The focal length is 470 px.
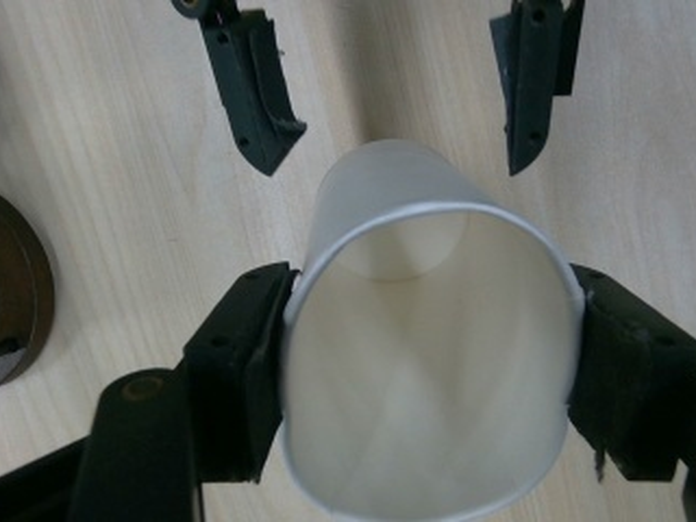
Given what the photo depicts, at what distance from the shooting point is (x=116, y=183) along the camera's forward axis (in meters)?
0.22

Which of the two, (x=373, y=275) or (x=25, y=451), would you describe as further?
(x=25, y=451)

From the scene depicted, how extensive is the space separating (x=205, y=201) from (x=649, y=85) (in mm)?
192

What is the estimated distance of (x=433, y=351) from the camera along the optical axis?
0.13 meters

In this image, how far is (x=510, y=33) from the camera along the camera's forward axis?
9.9 cm

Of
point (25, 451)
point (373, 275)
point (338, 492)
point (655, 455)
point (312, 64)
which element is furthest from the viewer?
point (25, 451)

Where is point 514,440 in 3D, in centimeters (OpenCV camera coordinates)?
(3.3, 3.6, 9.1)

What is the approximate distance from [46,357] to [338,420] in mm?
204

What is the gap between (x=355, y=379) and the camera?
12.0 centimetres

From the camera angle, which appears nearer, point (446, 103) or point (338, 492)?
point (338, 492)

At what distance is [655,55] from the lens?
0.18 meters

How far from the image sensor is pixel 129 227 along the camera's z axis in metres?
0.22

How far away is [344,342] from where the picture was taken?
0.444ft

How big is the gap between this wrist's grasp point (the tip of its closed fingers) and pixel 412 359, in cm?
2.8

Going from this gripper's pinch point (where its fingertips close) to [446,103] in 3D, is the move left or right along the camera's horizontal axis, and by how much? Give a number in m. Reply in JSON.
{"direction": "right", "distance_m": 0.023}

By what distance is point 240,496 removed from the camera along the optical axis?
23.5 cm

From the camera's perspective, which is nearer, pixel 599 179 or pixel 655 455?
pixel 655 455

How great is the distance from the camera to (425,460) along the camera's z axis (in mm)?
97

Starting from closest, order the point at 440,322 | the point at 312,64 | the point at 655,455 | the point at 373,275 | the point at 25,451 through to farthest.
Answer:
the point at 655,455, the point at 440,322, the point at 373,275, the point at 312,64, the point at 25,451

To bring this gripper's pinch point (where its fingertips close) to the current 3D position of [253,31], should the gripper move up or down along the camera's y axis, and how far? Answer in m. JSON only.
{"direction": "up", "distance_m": 0.065}

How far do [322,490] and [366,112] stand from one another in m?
0.15

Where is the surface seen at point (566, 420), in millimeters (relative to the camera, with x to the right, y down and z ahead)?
(41, 30, 84)

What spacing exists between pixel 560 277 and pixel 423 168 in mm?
36

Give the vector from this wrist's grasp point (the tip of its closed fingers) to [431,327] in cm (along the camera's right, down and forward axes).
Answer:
(0.8, 1.3, 3.2)

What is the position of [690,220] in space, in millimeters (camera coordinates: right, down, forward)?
(141, -17, 183)

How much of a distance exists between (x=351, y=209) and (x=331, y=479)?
0.05 m

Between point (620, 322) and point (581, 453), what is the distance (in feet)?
0.55
